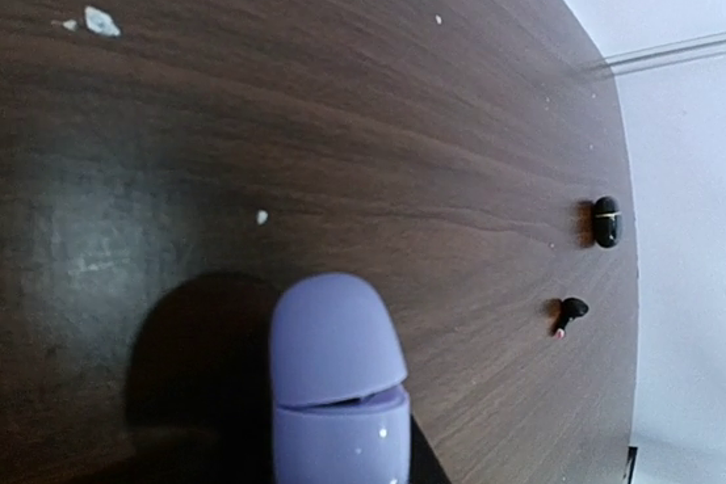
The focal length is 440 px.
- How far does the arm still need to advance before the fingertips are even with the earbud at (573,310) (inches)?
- ~5.3 inches
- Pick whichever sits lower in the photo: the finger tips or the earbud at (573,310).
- the finger tips
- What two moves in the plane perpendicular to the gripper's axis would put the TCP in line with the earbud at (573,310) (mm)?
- 146 millimeters to the right, then 77 millimeters down
